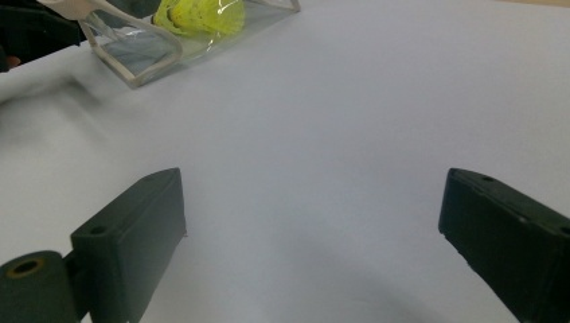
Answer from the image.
How far is pixel [484, 308] located from the bag @ [167, 34]? (Unit: mm) Answer: As the crow flies, pixel [484, 308] to the bag @ [167, 34] is 345mm.
I'd like the distance from the camera to pixel [334, 272]. (Unit: mm) Answer: Pixel [334, 272] sits 140mm from the camera.
what is the distance from camera to the bag @ [167, 34] minus the distance to pixel [484, 308]
(Unit: mm) Answer: Relative to the camera, the bag @ [167, 34] is deeper than pixel [484, 308] by 194mm.
Estimate the camera's range to pixel [350, 220]. (Unit: mm) Answer: Relative to the camera, pixel [350, 220] sits at a depth of 158mm.
Which is the closer of the two, pixel [235, 221] or pixel [36, 220]? Answer: Pixel [235, 221] and pixel [36, 220] differ in depth, and the closer of them is pixel [235, 221].
